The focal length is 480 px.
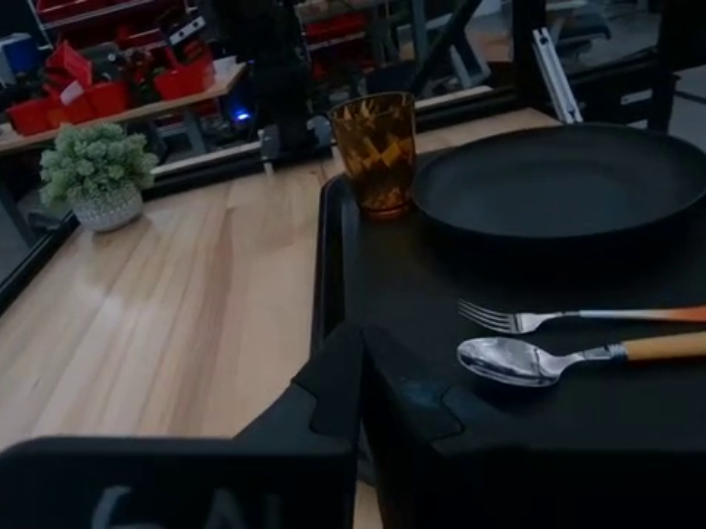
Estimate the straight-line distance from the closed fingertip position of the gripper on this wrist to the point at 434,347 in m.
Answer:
0.250

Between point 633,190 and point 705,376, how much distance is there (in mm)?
210

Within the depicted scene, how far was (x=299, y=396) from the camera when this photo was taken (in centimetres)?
7.0

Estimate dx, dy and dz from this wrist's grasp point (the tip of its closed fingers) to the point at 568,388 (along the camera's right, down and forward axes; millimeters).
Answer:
(129, 56, 190)

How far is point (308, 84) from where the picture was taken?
69.4 centimetres

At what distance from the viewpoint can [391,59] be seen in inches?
109.49

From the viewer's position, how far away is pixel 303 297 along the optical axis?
0.432 metres

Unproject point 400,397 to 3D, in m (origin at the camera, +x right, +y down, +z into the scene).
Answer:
(0.007, 0.021, 0.074)

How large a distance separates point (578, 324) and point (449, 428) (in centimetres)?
31.9

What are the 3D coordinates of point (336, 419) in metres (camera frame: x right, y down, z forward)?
(-0.002, 0.021, 0.064)

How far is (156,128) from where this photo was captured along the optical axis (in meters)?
3.035

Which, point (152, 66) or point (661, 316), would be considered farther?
point (152, 66)

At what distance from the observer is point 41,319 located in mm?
485

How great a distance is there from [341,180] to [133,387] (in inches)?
14.20

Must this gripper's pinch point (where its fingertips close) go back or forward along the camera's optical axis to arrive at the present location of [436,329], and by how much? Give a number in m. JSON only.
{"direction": "forward", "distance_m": 0.256}

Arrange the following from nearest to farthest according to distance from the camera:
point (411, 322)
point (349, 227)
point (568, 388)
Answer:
point (568, 388), point (411, 322), point (349, 227)

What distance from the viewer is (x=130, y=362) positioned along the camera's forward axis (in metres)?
0.395

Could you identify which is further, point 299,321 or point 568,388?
point 299,321

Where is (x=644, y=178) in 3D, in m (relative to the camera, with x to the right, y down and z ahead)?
(0.266, -0.079, 0.450)

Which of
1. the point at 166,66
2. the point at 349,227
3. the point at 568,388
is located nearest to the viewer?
the point at 568,388

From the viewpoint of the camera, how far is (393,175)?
1.659ft

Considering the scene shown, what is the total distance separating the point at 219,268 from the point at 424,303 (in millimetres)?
233

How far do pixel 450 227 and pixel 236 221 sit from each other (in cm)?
30.9

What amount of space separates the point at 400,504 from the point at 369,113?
0.493 metres

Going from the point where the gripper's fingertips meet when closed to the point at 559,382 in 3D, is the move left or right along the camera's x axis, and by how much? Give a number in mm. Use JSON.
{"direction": "right", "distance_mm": 126}

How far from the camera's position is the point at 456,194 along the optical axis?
0.504 meters

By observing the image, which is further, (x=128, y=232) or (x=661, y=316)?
(x=128, y=232)
